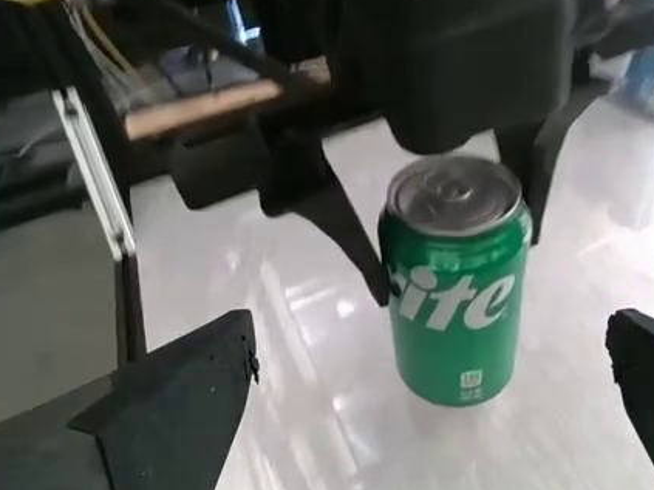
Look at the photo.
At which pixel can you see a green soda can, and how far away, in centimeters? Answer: x=456, y=313, 20.0 cm
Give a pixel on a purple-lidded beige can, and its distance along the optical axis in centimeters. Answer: I'd need a view that shows the purple-lidded beige can, and this one doesn't.
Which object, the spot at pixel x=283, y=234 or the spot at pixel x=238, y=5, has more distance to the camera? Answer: the spot at pixel x=238, y=5
